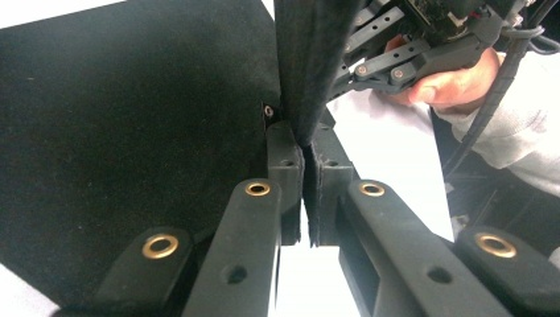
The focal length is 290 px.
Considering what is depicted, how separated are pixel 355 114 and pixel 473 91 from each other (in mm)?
87

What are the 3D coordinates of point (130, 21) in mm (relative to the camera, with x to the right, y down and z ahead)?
(-95, -87, 180)

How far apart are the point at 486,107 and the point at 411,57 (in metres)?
0.095

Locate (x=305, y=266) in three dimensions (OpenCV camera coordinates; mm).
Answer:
(12, 51, 136)

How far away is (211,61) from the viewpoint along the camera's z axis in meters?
0.196

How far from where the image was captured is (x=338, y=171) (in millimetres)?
82

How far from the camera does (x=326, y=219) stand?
0.285 ft

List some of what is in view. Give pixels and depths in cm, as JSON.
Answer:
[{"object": "black cloth", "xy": [132, 132], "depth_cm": 13.4}]

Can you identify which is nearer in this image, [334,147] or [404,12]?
[334,147]

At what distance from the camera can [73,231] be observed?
10.0cm

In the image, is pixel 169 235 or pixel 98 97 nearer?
pixel 169 235

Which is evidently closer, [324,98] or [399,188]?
[324,98]

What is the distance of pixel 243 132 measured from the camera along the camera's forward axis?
0.170 meters

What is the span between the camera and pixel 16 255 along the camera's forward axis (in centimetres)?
8.9

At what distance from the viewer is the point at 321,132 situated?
0.338 feet

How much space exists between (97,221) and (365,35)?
192 millimetres

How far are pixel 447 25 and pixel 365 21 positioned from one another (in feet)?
0.175

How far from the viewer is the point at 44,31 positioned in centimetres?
14.4
